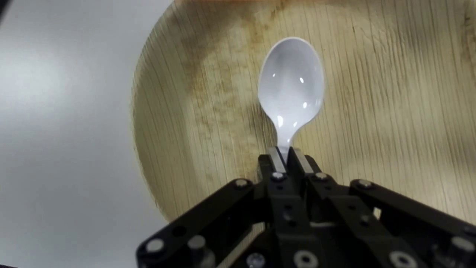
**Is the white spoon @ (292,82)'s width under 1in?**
no

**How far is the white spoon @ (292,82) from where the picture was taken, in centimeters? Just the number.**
16.7

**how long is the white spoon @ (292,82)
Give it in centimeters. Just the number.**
6.6

